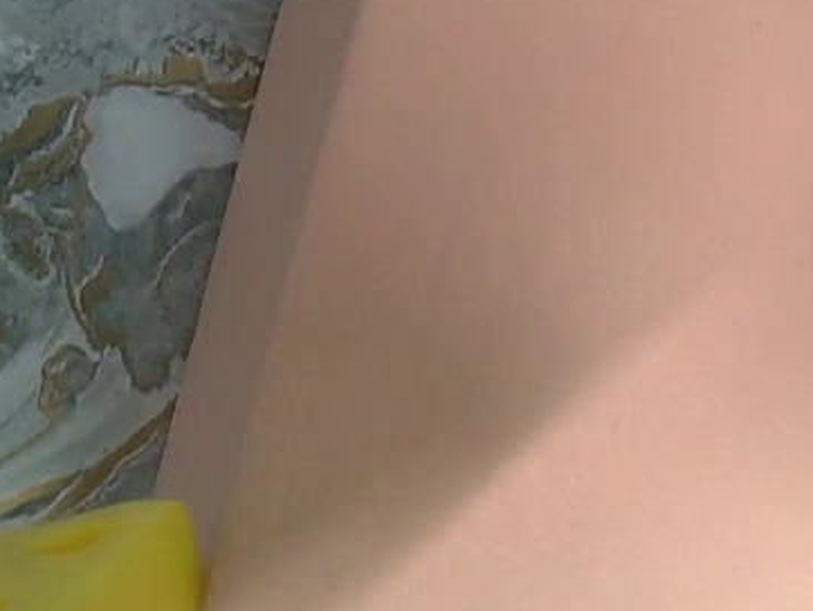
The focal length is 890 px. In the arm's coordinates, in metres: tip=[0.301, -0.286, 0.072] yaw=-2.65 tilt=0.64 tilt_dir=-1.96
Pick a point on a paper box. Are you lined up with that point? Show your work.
Paper box: pixel (634, 241)
Spot straight below the gripper: (459, 504)
Error right in the picture ≈ 0.026 m
Error up in the picture ≈ 0.031 m
Picture right, in the arm's axes = (cos(yaw), sin(yaw)) = (cos(-2.65), sin(-2.65)) = (-0.882, -0.472)
Picture up, in the arm's axes = (-sin(yaw), cos(yaw)) = (0.472, -0.882)
Move = error right × picture right + error up × picture up = 0.026 × (-0.882, -0.472) + 0.031 × (0.472, -0.882) = (-0.008, -0.040) m
New position = tip + move = (0.301, -0.286) + (-0.008, -0.040) = (0.293, -0.326) m
Length of the move = √((-0.008)² + (-0.040)²) = 0.041 m
Lined up (within 0.02 m)? 0.041 ≥ 0.02, so no
